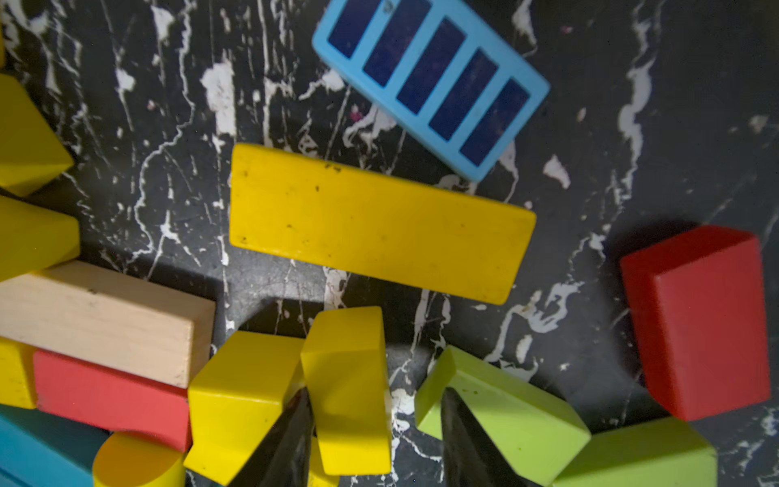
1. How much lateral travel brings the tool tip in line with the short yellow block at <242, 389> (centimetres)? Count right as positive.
-4
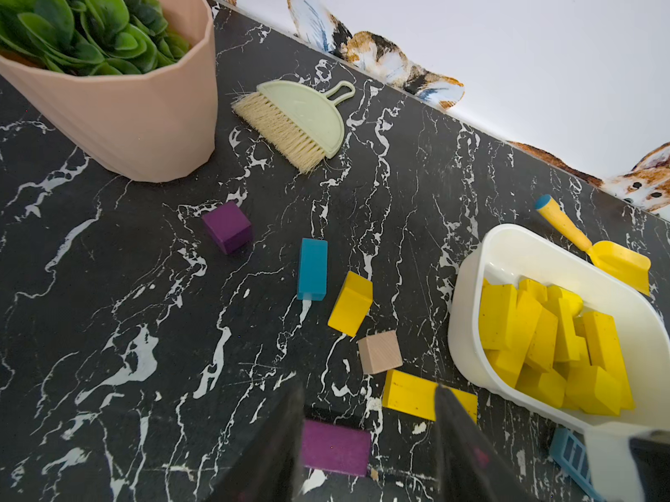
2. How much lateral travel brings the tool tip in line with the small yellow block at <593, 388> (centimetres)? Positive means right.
+21
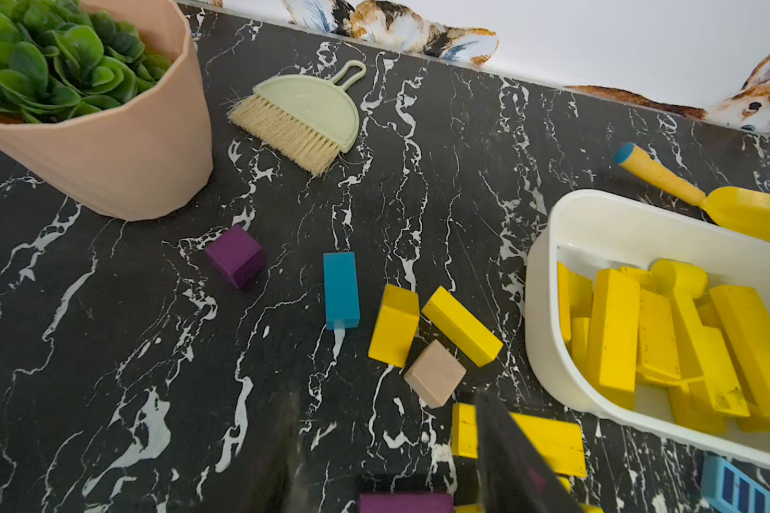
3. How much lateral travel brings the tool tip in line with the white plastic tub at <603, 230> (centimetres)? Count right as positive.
+19
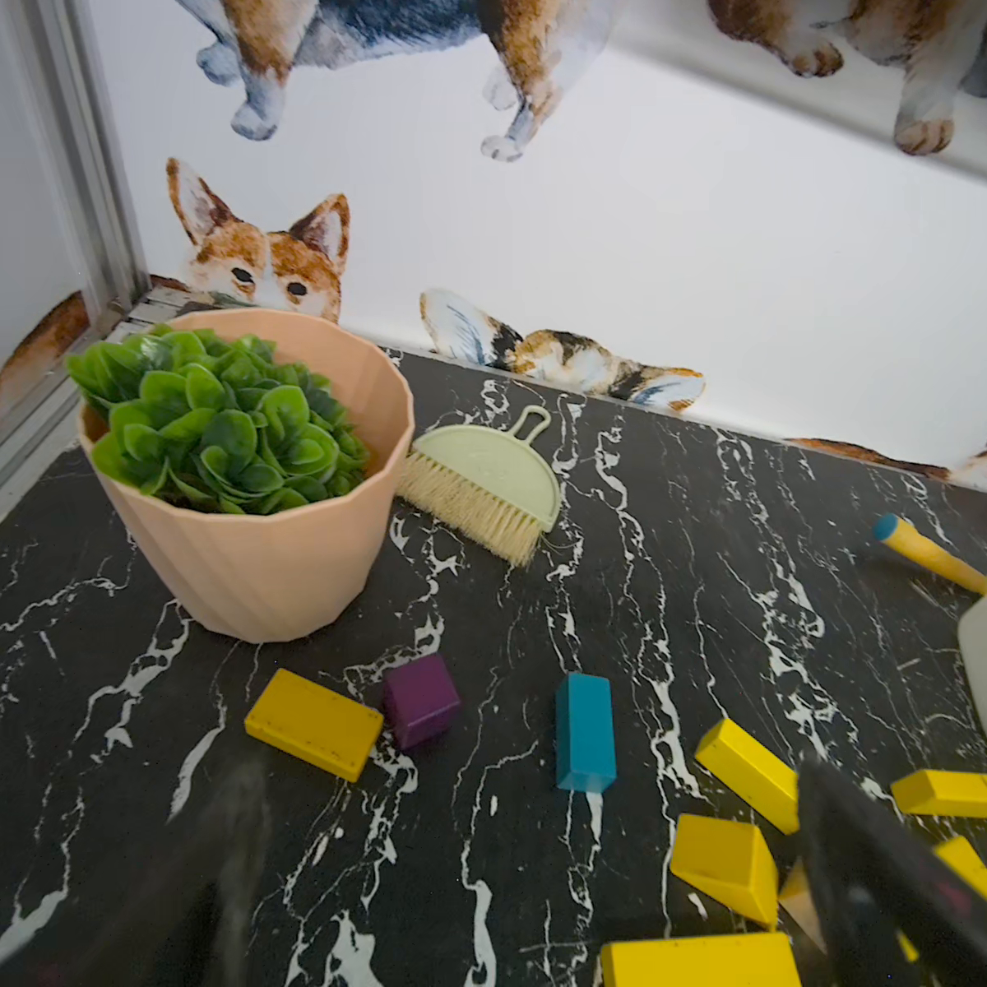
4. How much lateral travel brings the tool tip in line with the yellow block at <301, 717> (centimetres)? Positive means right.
-11
